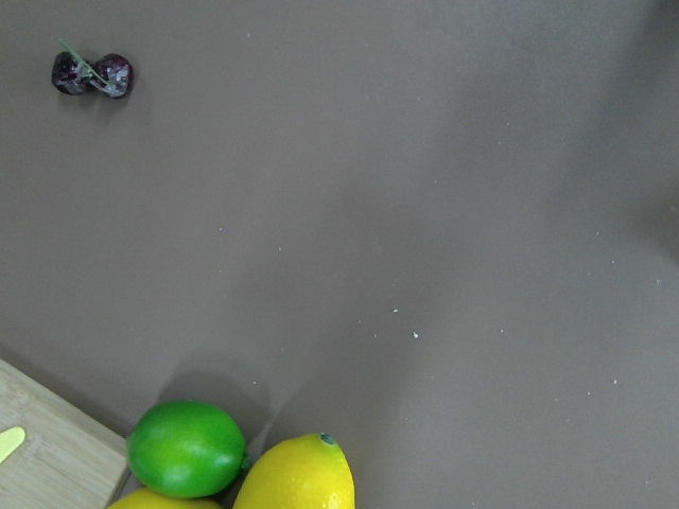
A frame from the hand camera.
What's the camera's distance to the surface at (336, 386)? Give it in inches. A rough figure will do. Roughly 12 in from the viewpoint.
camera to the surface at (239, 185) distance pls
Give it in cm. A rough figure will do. The depth is 32 cm.
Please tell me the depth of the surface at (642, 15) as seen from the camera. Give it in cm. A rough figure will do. 28 cm, roughly.
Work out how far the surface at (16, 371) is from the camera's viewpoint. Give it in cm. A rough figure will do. 34 cm, roughly.
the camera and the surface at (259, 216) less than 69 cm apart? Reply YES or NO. YES.
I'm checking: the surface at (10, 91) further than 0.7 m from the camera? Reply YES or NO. NO.
